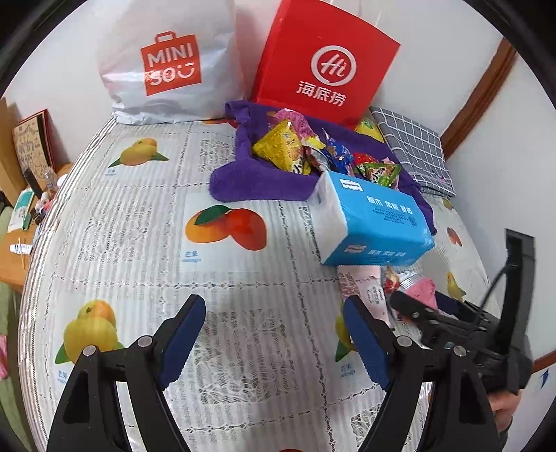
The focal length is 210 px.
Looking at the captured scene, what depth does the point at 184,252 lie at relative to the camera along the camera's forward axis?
0.180 m

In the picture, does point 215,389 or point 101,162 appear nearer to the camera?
point 215,389

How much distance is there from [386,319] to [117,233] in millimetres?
277

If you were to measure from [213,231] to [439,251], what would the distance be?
380 mm

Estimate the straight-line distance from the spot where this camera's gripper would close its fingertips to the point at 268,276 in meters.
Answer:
0.063

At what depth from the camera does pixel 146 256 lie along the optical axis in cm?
16.7

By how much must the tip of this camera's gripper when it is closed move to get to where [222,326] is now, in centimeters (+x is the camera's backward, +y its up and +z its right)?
(-2.5, -3.2, -4.0)

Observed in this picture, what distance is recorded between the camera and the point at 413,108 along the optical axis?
441 millimetres

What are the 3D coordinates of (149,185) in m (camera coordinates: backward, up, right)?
(-0.209, 0.065, -0.143)

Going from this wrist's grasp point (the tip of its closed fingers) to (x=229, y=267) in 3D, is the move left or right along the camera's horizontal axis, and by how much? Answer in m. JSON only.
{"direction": "left", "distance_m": 0.039}

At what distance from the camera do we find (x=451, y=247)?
13.07 inches

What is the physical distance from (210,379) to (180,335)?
0.080 metres

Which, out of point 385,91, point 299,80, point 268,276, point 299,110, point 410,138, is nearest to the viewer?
point 268,276

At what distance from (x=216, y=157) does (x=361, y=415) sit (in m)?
0.337

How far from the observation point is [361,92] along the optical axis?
12.35 inches

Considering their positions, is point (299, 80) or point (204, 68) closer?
point (204, 68)

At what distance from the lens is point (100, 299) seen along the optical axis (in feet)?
0.431

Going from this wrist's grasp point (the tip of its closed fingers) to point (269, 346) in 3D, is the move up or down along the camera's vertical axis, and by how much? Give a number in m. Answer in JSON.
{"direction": "down", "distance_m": 0.048}

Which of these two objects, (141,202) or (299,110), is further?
(299,110)

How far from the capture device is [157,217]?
0.191m

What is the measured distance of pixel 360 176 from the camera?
334 mm

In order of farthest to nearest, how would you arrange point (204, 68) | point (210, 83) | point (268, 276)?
point (210, 83), point (204, 68), point (268, 276)

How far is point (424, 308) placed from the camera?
0.143m

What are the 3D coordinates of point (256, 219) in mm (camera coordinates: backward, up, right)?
(-224, 23, -18)

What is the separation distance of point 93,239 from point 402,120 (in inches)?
27.02

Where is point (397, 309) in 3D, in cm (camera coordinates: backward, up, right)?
(-17.3, -6.5, 11.8)

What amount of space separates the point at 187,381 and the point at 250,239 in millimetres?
141
